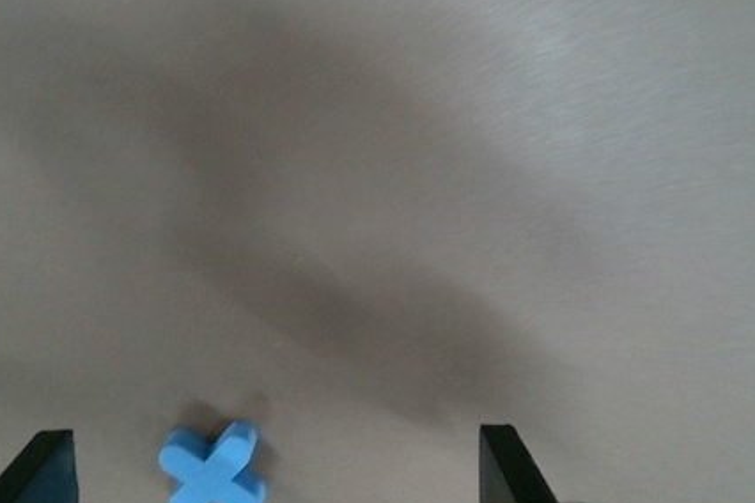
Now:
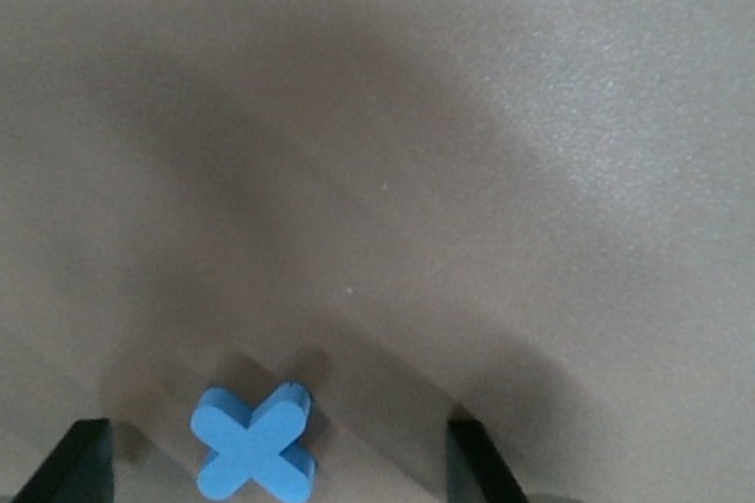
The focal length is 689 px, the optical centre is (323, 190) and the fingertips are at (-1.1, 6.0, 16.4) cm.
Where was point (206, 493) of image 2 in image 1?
out of view
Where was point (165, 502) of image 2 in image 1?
out of view
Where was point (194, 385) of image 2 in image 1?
[160, 427]
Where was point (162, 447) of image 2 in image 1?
[138, 479]
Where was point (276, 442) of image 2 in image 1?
[228, 471]
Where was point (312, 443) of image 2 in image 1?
[261, 467]
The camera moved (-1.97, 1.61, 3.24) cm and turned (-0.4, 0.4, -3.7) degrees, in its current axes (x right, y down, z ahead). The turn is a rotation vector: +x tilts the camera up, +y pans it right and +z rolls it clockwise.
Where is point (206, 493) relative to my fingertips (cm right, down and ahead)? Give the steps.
Same point in image 1: out of view, so can't triangulate
Depth by eye ≈ 14.4 cm
Right of the camera = (x - centre x) · depth / focal length = (206 - 323) · 14.4 / 689 = -2.4 cm
Down from the camera = (y - centre y) · depth / focal length = (493 - 190) · 14.4 / 689 = 6.3 cm
Offset = (right, down, depth) - fingertips = (-2.4, 6.3, 14.4) - (-1.1, 6.0, 16.4) = (-1.3, 0.3, -2.0) cm
Between the fingers? yes
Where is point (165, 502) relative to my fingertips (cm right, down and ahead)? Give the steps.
Same point in image 1: out of view, so can't triangulate
Depth by eye ≈ 15.3 cm
Right of the camera = (x - centre x) · depth / focal length = (165 - 323) · 15.3 / 689 = -3.5 cm
Down from the camera = (y - centre y) · depth / focal length = (502 - 190) · 15.3 / 689 = 6.9 cm
Offset = (right, down, depth) - fingertips = (-3.5, 6.9, 15.3) - (-1.1, 6.0, 16.4) = (-2.4, 0.9, -1.1) cm
Between the fingers? maybe
